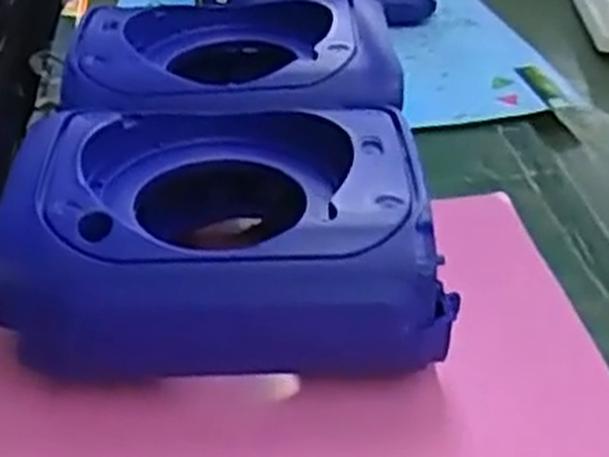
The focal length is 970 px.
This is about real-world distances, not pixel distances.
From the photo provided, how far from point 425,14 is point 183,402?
2.016 feet

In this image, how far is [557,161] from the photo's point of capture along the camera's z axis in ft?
2.519

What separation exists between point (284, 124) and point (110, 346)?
174mm

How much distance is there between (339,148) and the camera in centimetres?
55.6

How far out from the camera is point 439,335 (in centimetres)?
50.3

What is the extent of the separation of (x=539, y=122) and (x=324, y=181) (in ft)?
1.033

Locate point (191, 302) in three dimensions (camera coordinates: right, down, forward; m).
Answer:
(-0.055, 0.036, 0.475)

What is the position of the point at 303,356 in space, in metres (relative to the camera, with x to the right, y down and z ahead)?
(0.000, 0.065, 0.499)

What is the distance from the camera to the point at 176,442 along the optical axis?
487 mm

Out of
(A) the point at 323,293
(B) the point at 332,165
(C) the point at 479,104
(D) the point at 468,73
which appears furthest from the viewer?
(D) the point at 468,73

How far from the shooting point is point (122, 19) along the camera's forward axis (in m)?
0.687

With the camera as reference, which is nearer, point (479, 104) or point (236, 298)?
point (236, 298)

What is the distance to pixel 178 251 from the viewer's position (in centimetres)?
46.9

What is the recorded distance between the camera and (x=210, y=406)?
0.502 meters

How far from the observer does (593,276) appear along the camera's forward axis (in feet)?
2.094

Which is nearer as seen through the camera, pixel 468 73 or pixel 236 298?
pixel 236 298

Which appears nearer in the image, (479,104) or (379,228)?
(379,228)

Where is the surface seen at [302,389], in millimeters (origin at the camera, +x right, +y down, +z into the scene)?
(-1, 84, 514)

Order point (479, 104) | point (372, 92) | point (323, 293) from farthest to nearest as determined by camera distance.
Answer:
point (479, 104), point (372, 92), point (323, 293)

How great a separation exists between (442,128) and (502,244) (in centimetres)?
19.2

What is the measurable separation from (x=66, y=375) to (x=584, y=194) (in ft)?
1.349

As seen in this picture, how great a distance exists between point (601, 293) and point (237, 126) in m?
0.251

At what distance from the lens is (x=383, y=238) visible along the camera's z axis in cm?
47.8
